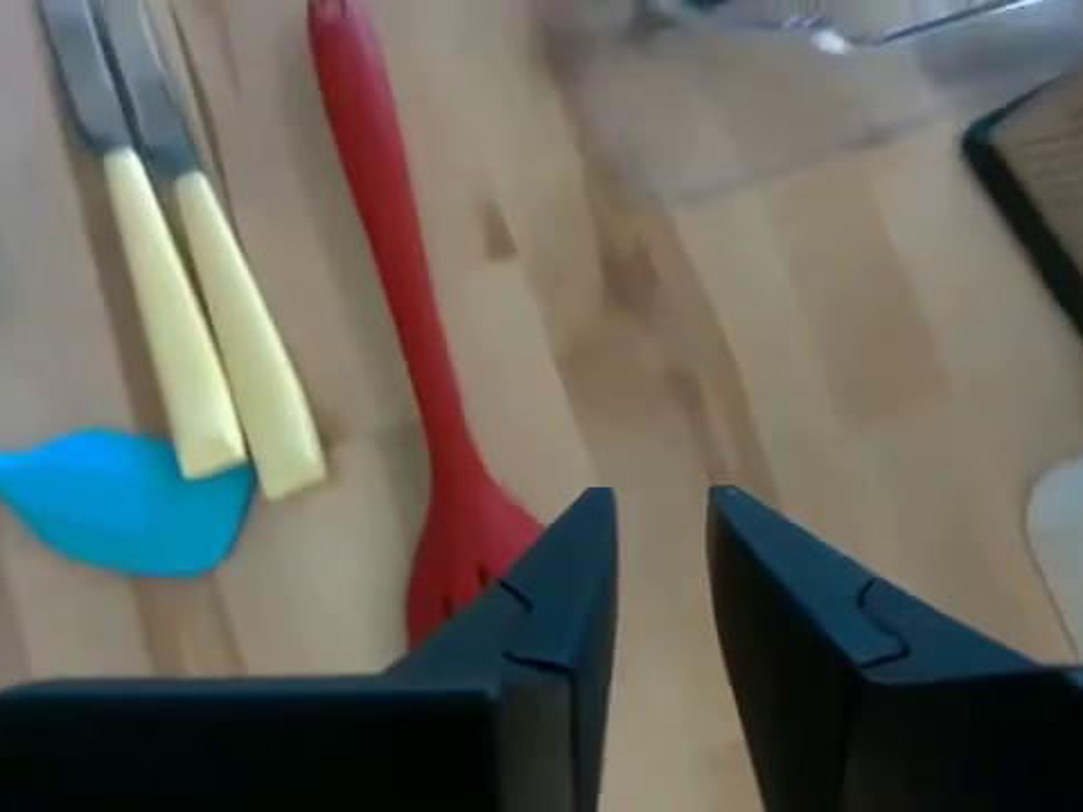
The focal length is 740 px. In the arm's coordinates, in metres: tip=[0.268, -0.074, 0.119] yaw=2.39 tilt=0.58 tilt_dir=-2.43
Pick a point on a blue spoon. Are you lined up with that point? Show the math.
Blue spoon: pixel (95, 488)
Spot straight below the gripper: (614, 545)
Gap right in the picture ~ -0.156 m
Gap up in the picture ~ 0.016 m
Picture right, in the arm's axes = (cos(yaw), sin(yaw)) = (cos(2.39), sin(2.39)) = (-0.731, 0.683)
Picture up, in the arm's axes = (-sin(yaw), cos(yaw)) = (-0.683, -0.731)
Move = gap right * picture right + gap up * picture up = -0.156 * (-0.731, 0.683) + 0.016 * (-0.683, -0.731) = (0.103, -0.118) m
New position = tip + move = (0.268, -0.074) + (0.103, -0.118) = (0.371, -0.192) m
Length of the move = sqrt(0.103**2 + (-0.118)**2) = 0.157 m
Lined up (within 0.02 m)? 0.157 >= 0.02, so no
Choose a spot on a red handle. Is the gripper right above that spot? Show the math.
Red handle: pixel (350, 66)
Spot straight below the gripper: (614, 545)
Gap right in the picture ~ -0.089 m
Gap up in the picture ~ 0.157 m
Picture right, in the arm's axes = (cos(yaw), sin(yaw)) = (cos(2.39), sin(2.39)) = (-0.731, 0.683)
Picture up, in the arm's axes = (-sin(yaw), cos(yaw)) = (-0.683, -0.731)
Move = gap right * picture right + gap up * picture up = -0.089 * (-0.731, 0.683) + 0.157 * (-0.683, -0.731) = (-0.042, -0.176) m
New position = tip + move = (0.268, -0.074) + (-0.042, -0.176) = (0.226, -0.250) m
Length of the move = sqrt((-0.042)**2 + (-0.176)**2) = 0.181 m
Lined up (within 0.02 m)? 0.181 >= 0.02, so no
